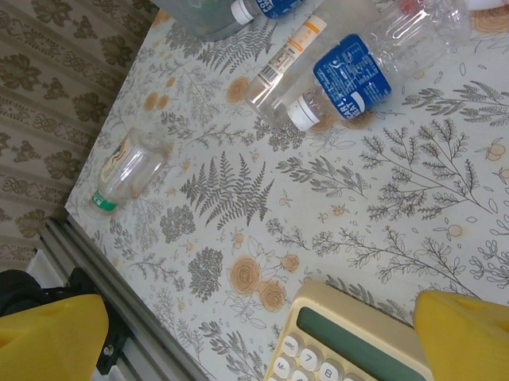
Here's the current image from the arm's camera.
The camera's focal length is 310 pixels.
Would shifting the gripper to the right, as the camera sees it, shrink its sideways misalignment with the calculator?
Yes

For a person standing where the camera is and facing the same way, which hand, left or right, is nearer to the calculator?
Right

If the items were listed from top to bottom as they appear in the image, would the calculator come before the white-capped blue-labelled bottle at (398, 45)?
No

